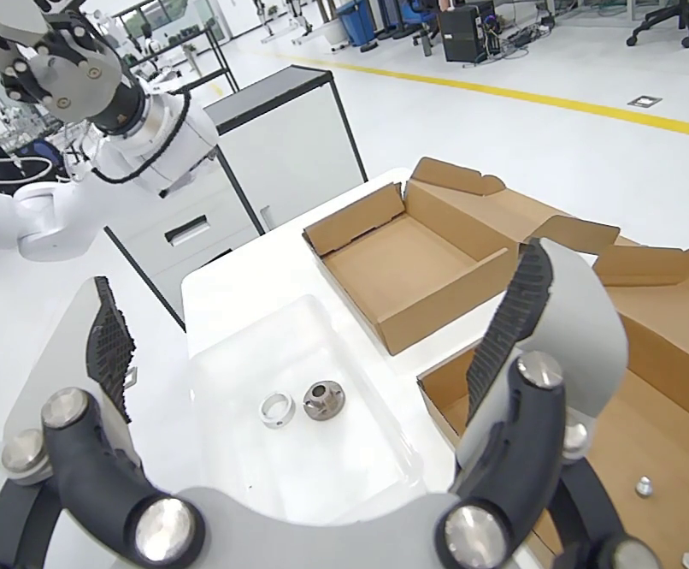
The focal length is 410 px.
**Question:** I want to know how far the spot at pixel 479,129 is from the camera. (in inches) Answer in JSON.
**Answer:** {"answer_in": 102.0}

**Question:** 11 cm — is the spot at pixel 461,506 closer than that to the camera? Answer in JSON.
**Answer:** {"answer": true}

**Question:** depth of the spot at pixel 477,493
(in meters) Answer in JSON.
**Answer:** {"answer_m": 0.066}

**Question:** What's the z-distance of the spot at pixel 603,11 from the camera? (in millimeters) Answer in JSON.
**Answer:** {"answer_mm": 3362}

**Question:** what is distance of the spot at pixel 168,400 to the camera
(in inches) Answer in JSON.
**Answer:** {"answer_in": 65.2}

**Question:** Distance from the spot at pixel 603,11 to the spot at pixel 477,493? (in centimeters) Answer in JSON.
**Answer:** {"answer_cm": 464.3}

